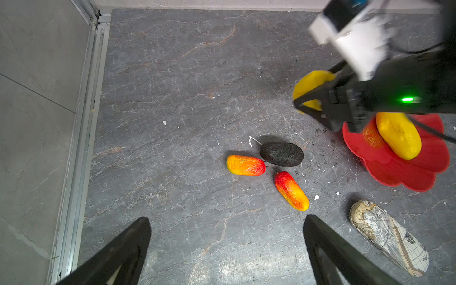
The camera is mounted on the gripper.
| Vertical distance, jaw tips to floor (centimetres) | 25.8 |
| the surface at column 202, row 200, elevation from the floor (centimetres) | 0.0 |
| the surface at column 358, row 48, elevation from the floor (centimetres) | 22.0 |
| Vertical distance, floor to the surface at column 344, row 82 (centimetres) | 19.3 |
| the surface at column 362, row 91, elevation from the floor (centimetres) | 19.9 |
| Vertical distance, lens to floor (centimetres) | 36.1 |
